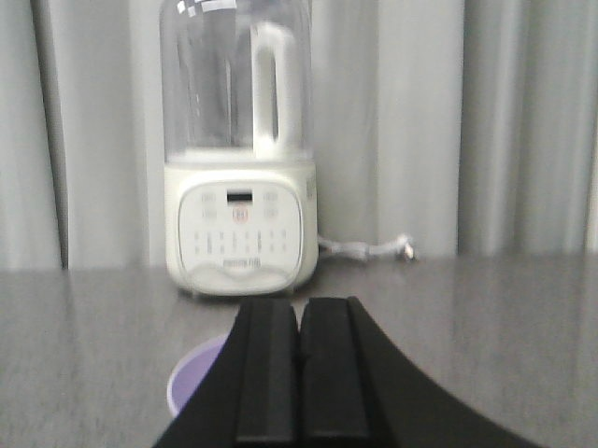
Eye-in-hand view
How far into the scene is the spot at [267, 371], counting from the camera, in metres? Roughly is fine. 0.08m
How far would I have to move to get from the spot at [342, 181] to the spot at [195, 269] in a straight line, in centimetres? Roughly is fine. 30cm
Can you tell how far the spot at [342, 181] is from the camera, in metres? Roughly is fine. 0.75m
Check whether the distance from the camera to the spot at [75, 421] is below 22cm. no
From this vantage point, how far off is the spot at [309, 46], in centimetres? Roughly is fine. 61cm
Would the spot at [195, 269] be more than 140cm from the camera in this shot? no
